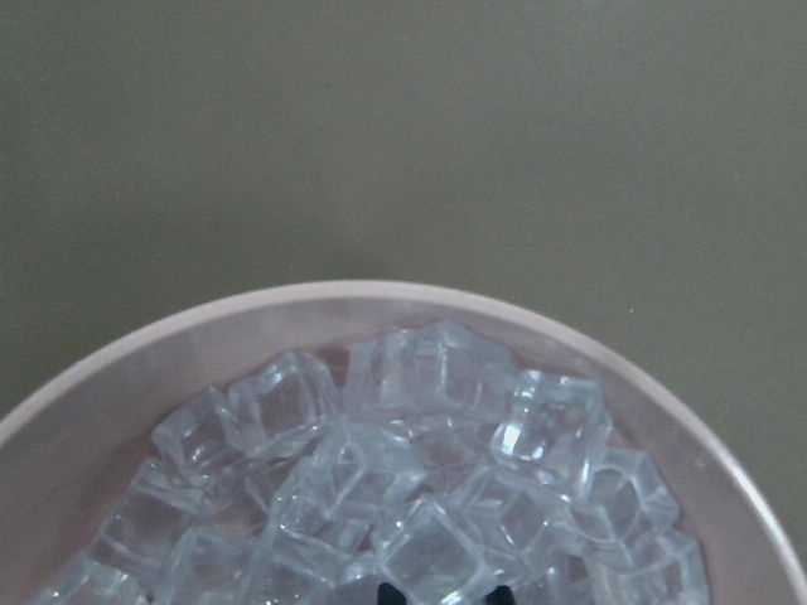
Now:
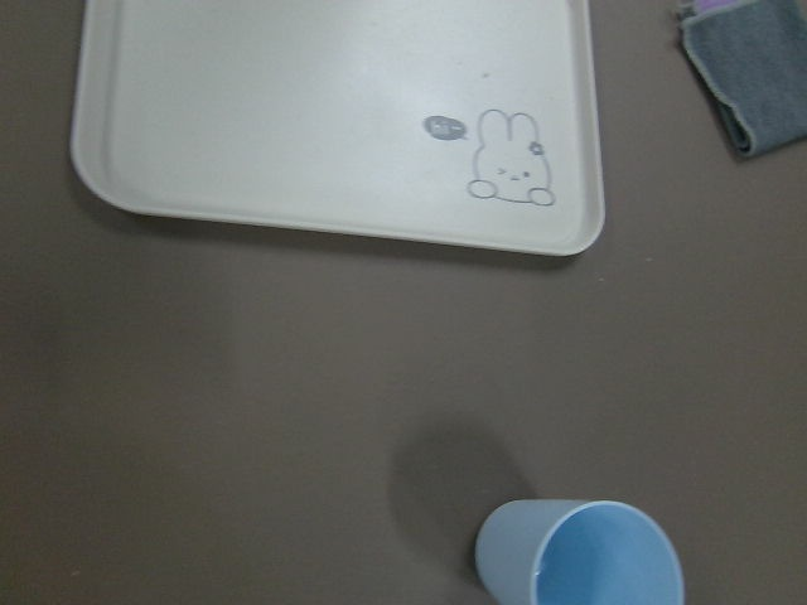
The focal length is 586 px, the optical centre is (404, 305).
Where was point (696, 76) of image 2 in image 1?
out of view
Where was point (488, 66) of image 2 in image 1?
out of view
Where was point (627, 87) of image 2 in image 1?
out of view
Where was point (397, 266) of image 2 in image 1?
out of view
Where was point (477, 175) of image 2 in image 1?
out of view
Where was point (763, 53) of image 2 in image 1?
out of view
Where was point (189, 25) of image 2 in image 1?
out of view
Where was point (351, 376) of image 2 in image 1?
out of view
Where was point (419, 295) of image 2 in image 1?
out of view
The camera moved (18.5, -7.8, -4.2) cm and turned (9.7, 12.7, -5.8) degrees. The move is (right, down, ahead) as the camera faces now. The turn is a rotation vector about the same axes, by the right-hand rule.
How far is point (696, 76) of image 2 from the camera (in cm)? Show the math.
Same point in image 1: out of view, so can't triangulate
Depth: about 43.9 cm
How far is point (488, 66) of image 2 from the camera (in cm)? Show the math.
Same point in image 1: out of view, so can't triangulate
Depth: about 38.5 cm
